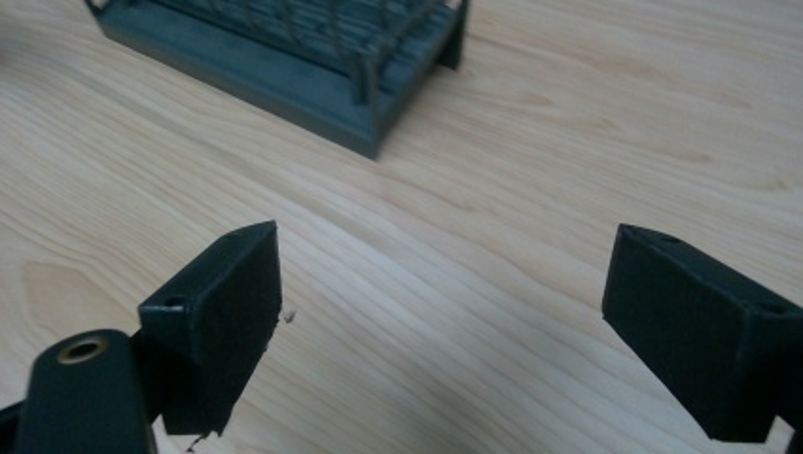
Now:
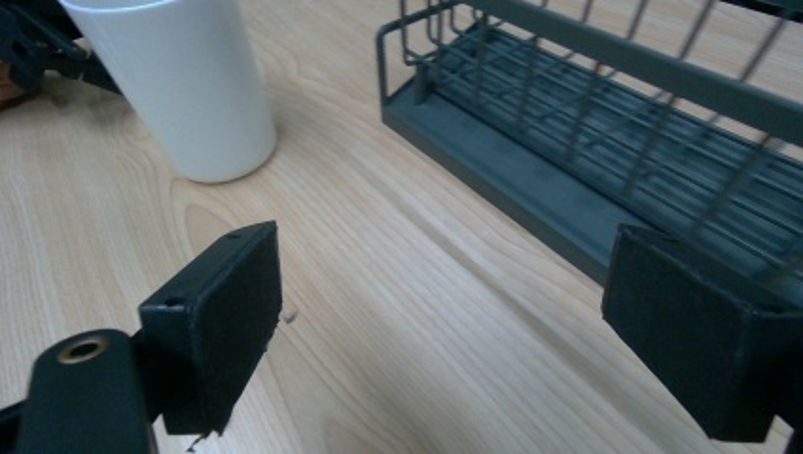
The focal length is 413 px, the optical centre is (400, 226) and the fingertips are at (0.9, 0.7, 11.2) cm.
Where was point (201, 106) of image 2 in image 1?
out of view
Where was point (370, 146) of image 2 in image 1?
[90, 57]
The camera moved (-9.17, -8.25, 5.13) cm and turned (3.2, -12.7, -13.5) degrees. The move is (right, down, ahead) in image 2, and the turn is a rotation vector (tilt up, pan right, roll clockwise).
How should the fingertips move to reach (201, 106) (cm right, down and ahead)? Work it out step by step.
Same point in image 1: out of view, so can't triangulate
Estimated depth ≈ 20.3 cm
Right of the camera = (x - centre x) · depth / focal length = (201 - 400) · 20.3 / 413 = -9.8 cm
Down from the camera = (y - centre y) · depth / focal length = (106 - 226) · 20.3 / 413 = -5.9 cm
From the fingertips = (right, down, depth) - fingertips = (-9.8, -5.9, 20.3) - (0.9, 0.7, 11.2) = (-10.7, -6.6, 9.1) cm
Would closing now pinch that exact spot? no
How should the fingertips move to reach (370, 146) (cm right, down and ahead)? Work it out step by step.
Same point in image 1: (90, 57)
Lens distortion: small
Corrected for the turn = (90, 57) rotated by (-3.2, 12.7, 13.5) degrees = (256, 52)
Parallax in x = 256 - 370 = -114 px
Pixels from centre = 256 - 400 = -144 px
Depth = (focal length · move right - pixels from centre · move ahead) / parallax = (413 · (-9.17) - (-144) · 5.13) / (-114) = (-3787.21 - (-738.72)) / (-114) = -3048.49 / (-114) = 26.7 cm
Right of the camera = (x - centre x) · depth / focal length = (370 - 400) · 26.7 / 413 = -1.9 cm
Down from the camera = (y - centre y) · depth / focal length = (146 - 226) · 26.7 / 413 = -5.2 cm
From the fingertips = (right, down, depth) - fingertips = (-1.9, -5.2, 26.7) - (0.9, 0.7, 11.2) = (-2.8, -5.9, 15.5) cm
Would closing now pinch that exact spot? no
